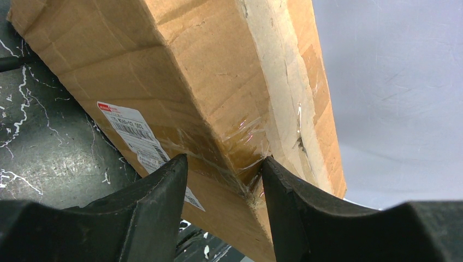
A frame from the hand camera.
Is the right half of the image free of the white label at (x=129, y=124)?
yes
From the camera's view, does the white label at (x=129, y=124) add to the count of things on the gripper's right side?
no
